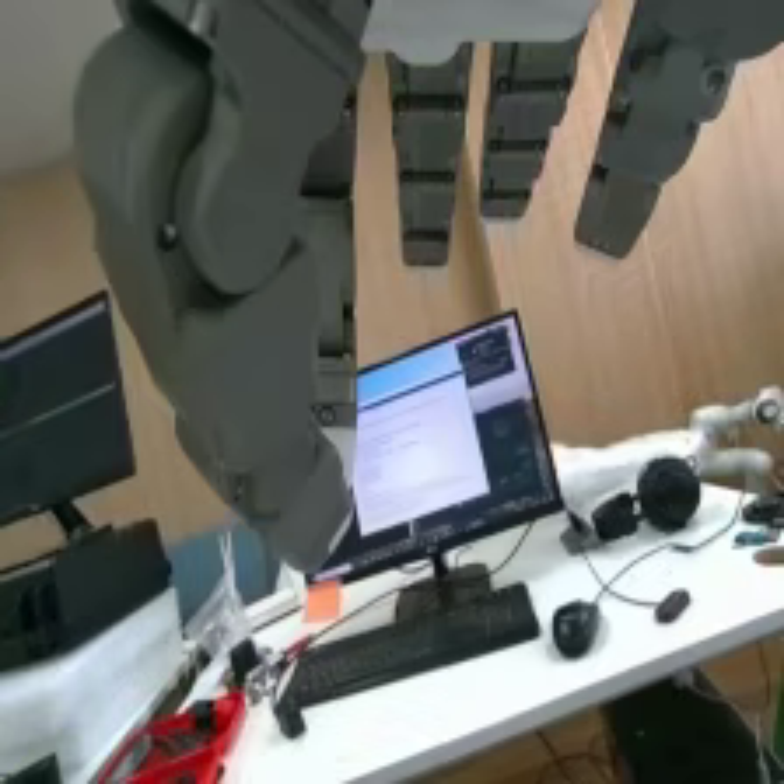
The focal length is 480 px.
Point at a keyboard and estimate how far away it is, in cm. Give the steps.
Location: (498, 617)
Edge pixels: (288, 686), (532, 609)
Apparent size = sqrt((532 - 288)**2 + (686 - 609)**2) = 256 px
Real size ~ 42.6 cm
Depth = focal length * real size / apparent size = 480 * 42.6 / 256 = 79.9 cm
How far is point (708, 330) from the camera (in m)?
2.691
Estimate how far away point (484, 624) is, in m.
0.790
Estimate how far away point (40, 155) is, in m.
2.633
